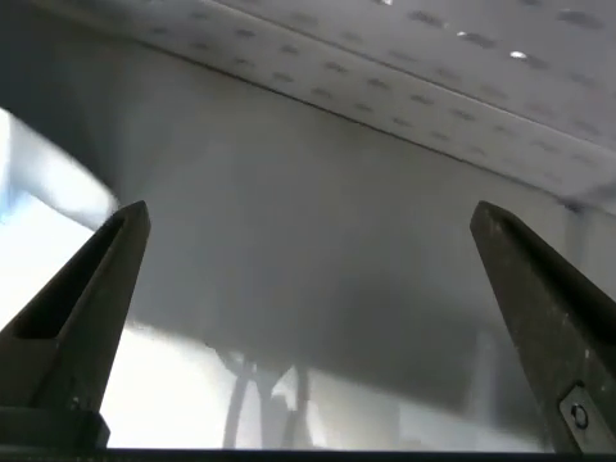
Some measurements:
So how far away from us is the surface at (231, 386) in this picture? I'd say 22.2 cm.
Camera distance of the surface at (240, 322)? Approximately 23.1 cm.
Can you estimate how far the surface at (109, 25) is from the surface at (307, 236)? I'd say 17.0 cm.
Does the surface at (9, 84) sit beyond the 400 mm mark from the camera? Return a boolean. False
